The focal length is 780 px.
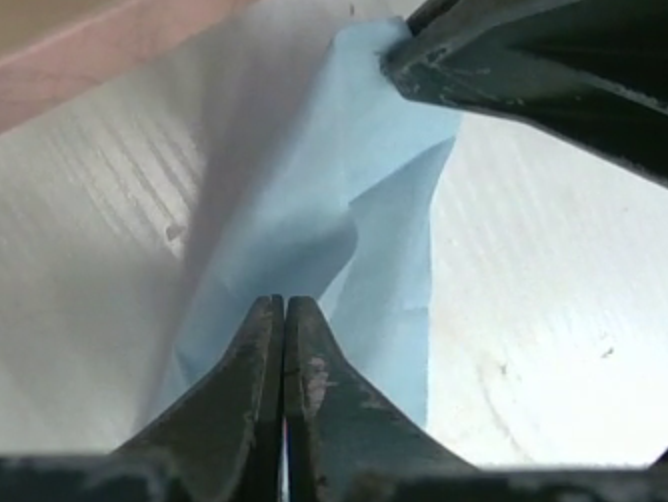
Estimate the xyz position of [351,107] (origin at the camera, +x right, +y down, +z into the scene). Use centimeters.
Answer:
(0.4, -3.2, 17.0)

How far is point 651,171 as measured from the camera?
0.462 ft

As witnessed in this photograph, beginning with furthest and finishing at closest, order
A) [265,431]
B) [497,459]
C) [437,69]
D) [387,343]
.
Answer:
[497,459]
[387,343]
[437,69]
[265,431]

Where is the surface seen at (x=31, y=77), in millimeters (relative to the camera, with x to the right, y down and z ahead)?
(-45, -26, 112)

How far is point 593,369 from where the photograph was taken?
0.24 meters

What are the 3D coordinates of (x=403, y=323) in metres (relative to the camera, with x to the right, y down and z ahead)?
(0.017, 0.018, 0.202)

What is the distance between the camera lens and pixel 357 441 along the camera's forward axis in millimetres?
82

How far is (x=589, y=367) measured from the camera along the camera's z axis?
23.8cm

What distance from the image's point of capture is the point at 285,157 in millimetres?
174

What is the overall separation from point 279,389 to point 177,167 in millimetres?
87

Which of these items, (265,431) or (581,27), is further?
(581,27)

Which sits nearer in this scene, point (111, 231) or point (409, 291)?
point (111, 231)

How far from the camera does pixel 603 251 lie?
9.25 inches

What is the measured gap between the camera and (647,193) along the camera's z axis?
0.788 feet

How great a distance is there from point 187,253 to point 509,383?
10.2cm

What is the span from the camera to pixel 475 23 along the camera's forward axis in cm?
12.9

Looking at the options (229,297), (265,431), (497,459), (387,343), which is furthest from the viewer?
(497,459)

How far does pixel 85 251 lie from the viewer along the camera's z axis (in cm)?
16.7

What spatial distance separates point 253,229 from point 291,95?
3.4cm

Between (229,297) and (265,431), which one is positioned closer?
(265,431)

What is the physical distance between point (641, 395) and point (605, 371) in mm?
18

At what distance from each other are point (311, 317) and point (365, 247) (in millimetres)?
67

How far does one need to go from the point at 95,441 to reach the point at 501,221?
0.12 m
